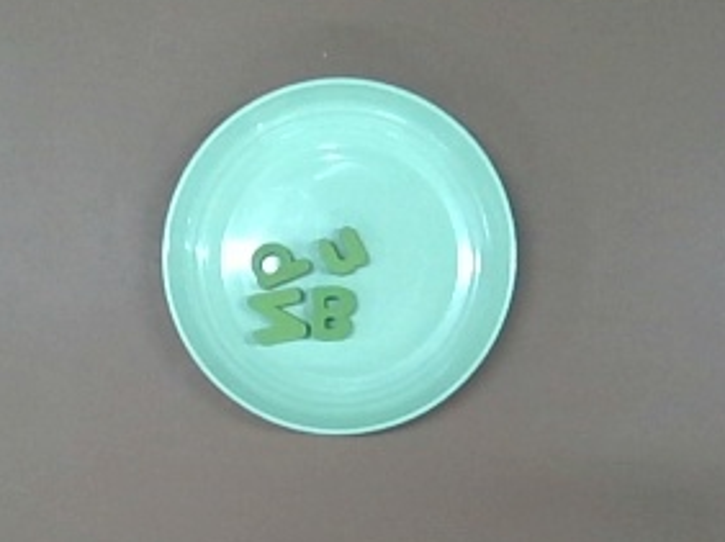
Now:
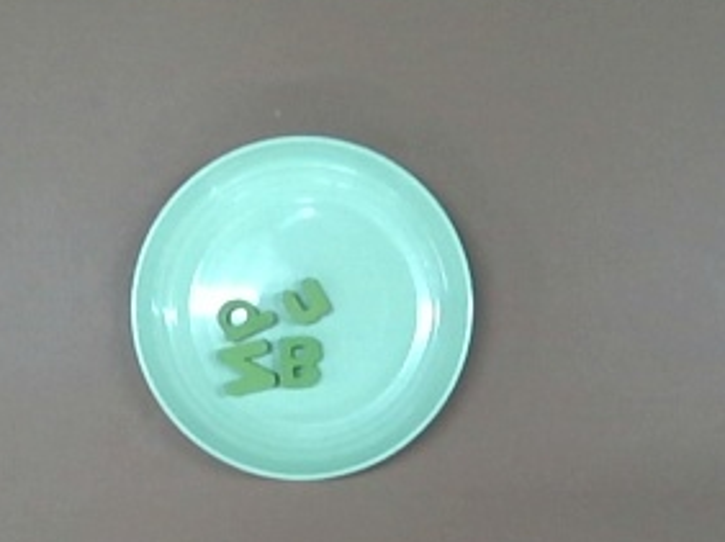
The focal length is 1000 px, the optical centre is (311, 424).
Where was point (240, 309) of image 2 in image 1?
[273, 256]
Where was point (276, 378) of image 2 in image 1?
[307, 329]
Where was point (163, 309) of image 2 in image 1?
[195, 249]
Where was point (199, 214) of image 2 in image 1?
[238, 154]
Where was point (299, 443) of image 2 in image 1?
[327, 396]
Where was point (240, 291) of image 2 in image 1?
[275, 236]
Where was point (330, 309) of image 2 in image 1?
[367, 260]
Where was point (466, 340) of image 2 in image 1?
[507, 299]
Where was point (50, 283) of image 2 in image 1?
[79, 217]
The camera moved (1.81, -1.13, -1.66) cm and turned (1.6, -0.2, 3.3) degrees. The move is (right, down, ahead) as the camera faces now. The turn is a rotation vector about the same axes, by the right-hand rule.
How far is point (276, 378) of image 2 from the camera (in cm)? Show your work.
In image 1: (307, 329)
Lens distortion: small
With the camera's turn undone = (307, 329) rotated by (-1.6, 0.2, -3.3) degrees = (306, 357)
Disparity in x = 306 - 276 = 30 px
Pixels from centre = 306 - 311 = -5 px
Depth = (focal length * move right - pixels from centre * move ahead) / disparity = (1000 * 1.81 - (-5) * (-1.66)) / 30 = (1810 - 8.3) / 30 = 1801.7 / 30 = 60.1 cm
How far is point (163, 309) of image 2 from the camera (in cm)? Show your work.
In image 1: (195, 249)
Lens distortion: small
With the camera's turn undone = (195, 249) rotated by (-1.6, 0.2, -3.3) degrees = (190, 285)
Disparity in x = 190 - 163 = 27 px
Pixels from centre = 190 - 311 = -121 px
Depth = (focal length * move right - pixels from centre * move ahead) / disparity = (1000 * 1.81 - (-121) * (-1.66)) / 27 = (1810 - 200.86) / 27 = 1609.14 / 27 = 59.6 cm
